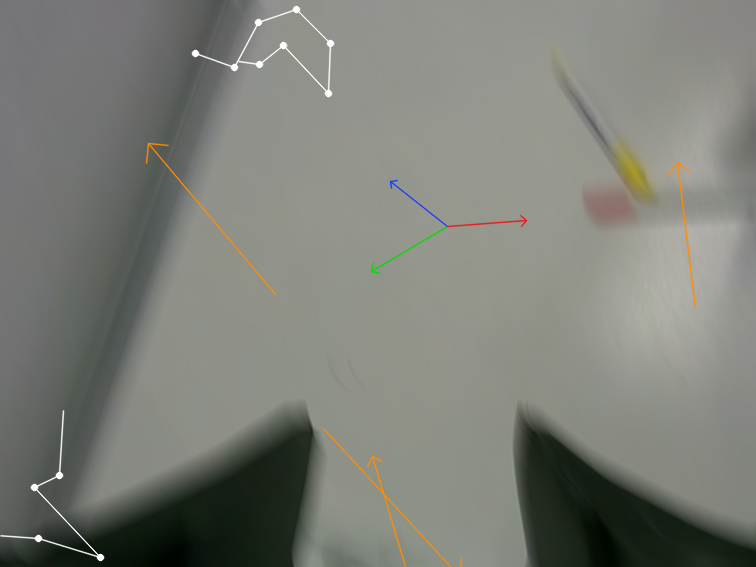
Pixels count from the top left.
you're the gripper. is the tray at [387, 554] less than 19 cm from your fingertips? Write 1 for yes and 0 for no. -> 0
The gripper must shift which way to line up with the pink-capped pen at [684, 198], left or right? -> Right.
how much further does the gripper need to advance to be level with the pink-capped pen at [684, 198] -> 25.7 cm.
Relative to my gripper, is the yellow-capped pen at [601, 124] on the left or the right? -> Right.
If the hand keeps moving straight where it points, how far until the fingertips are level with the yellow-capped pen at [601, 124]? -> 32.0 cm.
